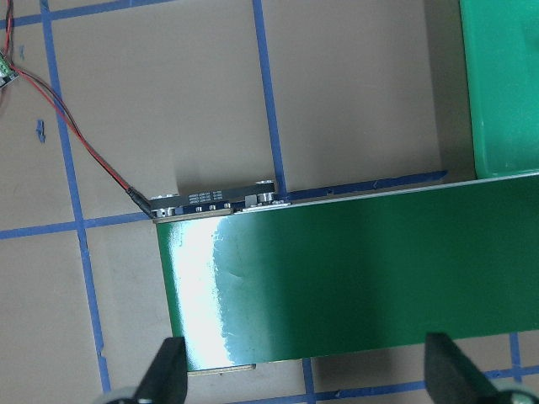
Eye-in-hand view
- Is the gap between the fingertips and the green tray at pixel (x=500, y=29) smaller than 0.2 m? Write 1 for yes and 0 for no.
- 0
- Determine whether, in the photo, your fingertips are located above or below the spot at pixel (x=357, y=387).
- above
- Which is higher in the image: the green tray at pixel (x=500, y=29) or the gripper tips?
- the green tray at pixel (x=500, y=29)
